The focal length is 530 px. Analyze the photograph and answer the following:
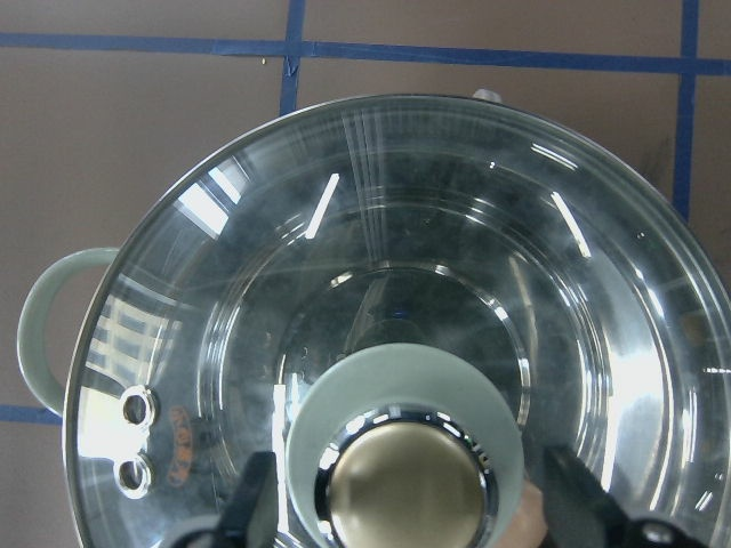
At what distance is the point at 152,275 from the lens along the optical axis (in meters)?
0.195

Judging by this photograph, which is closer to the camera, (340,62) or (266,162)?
(266,162)

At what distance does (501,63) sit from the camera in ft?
1.052

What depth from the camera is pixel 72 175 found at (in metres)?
0.331

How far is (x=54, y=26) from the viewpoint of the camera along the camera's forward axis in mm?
336

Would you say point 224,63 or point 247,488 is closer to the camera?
point 247,488

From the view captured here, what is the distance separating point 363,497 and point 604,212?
132 millimetres

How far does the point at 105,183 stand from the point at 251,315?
0.562 feet

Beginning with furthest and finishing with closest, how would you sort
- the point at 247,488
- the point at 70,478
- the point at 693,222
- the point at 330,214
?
the point at 693,222 > the point at 330,214 > the point at 70,478 > the point at 247,488

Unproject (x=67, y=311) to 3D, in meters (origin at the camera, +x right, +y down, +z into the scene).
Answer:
(-0.190, 0.025, 0.328)

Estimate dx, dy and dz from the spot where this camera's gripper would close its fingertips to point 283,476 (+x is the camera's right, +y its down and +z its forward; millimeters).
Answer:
(-38, 4, 3)

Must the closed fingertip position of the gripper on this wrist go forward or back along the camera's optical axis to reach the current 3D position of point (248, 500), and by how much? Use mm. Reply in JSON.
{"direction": "back", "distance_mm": 42}

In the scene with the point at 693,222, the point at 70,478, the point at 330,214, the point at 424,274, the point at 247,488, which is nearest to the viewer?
the point at 247,488

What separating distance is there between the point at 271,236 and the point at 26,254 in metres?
0.208

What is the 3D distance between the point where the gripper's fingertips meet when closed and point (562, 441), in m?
0.108

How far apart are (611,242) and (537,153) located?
0.043m

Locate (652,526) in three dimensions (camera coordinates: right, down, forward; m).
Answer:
(0.058, 0.053, 0.109)

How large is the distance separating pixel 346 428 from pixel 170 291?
4.12 inches

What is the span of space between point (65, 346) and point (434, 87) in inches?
10.98

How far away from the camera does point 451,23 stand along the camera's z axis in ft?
1.061

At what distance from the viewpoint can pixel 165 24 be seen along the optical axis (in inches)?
13.07

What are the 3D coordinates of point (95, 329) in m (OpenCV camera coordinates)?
(-0.099, 0.021, 0.189)

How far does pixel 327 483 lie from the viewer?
127 millimetres

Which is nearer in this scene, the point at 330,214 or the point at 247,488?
the point at 247,488

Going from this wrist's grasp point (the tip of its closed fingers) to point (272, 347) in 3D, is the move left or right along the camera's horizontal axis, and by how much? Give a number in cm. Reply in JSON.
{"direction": "left", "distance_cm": 5.5}

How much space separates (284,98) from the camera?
1.072 ft

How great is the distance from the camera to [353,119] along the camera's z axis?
0.191 metres
